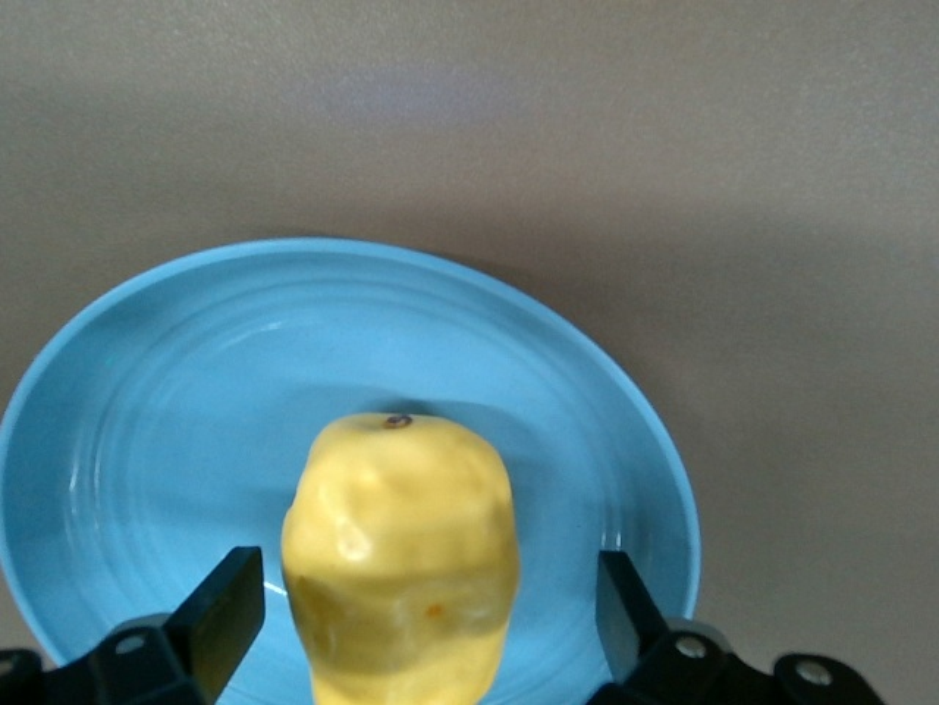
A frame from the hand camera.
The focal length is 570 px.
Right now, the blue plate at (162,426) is 88 mm from the gripper tips.
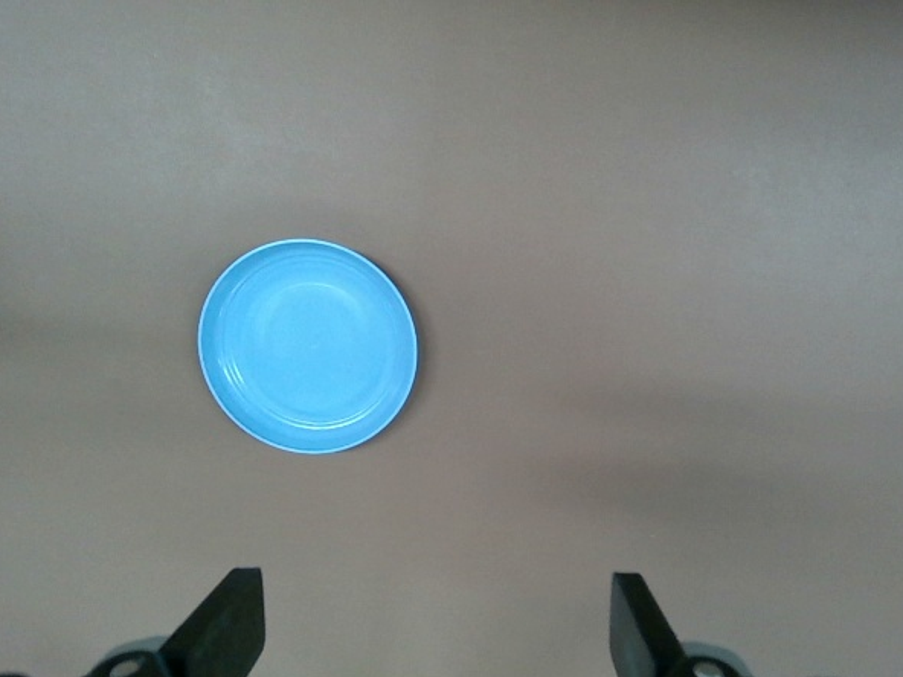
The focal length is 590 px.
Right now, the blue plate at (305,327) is 426 mm from the gripper tips.
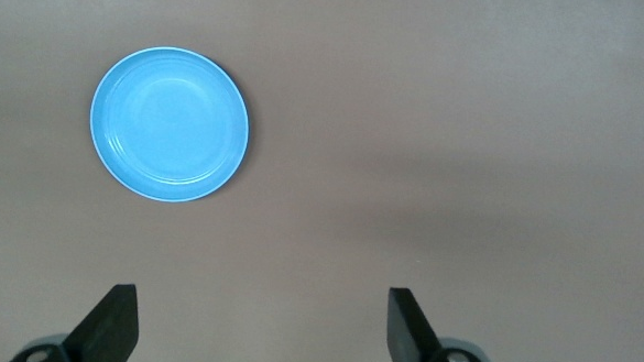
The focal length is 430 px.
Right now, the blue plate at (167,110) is 426 mm from the gripper tips.
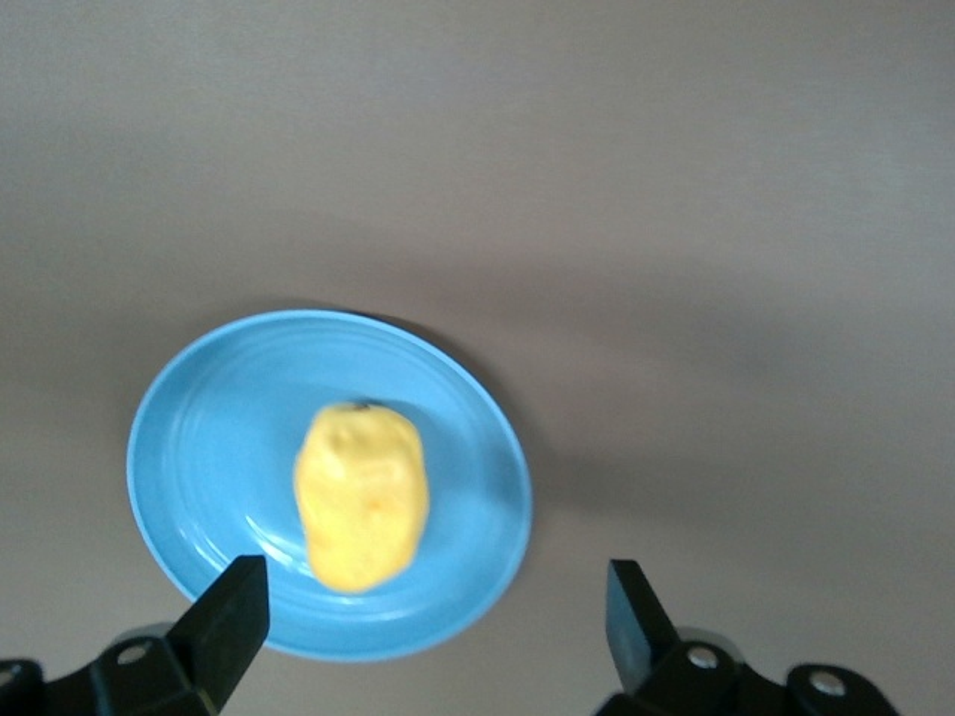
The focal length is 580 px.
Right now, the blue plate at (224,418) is 172 mm from the gripper tips.
